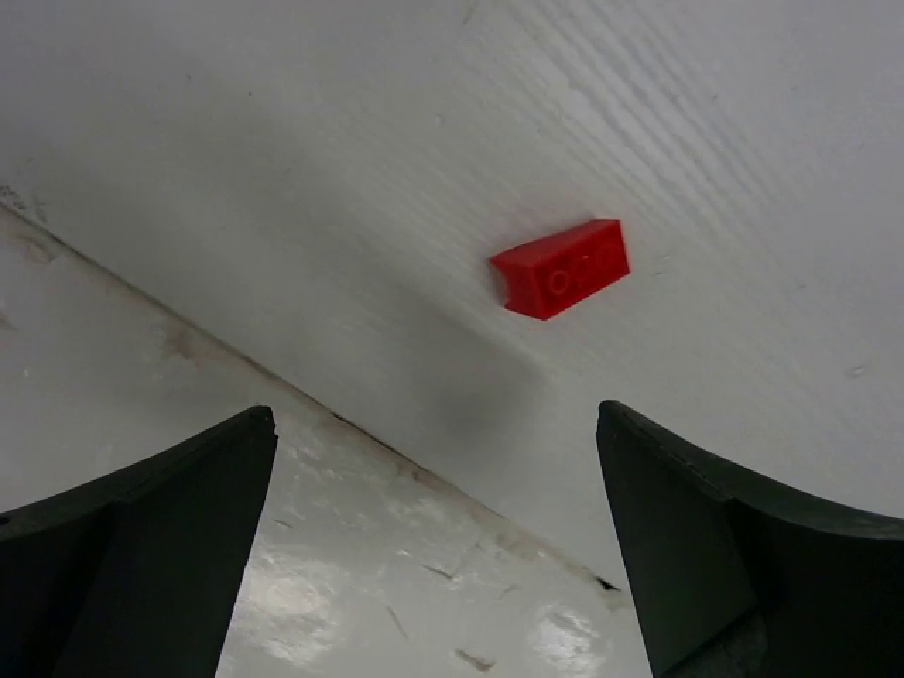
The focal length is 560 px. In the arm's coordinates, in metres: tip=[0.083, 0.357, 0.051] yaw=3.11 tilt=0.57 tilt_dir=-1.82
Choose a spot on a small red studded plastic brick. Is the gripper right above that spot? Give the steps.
Small red studded plastic brick: at (554, 271)
Spot straight below the gripper: (428, 384)
Gap right in the image ≈ 0.032 m
Gap up in the image ≈ 0.036 m
Image right, in the arm's axes = (cos(yaw), sin(yaw)) = (cos(3.11), sin(3.11)) = (-1.000, 0.032)
Image up, in the arm's axes = (-sin(yaw), cos(yaw)) = (-0.032, -1.000)
Move = gap right × image right + gap up × image up = 0.032 × (-1.000, 0.032) + 0.036 × (-0.032, -1.000) = (-0.033, -0.035) m
Target = tip + move = (0.083, 0.357) + (-0.033, -0.035) = (0.050, 0.322) m
Length of the move = √((-0.033)² + (-0.035)²) = 0.048 m
Lined up (within 0.02 m)? 0.048 ≥ 0.02, so no
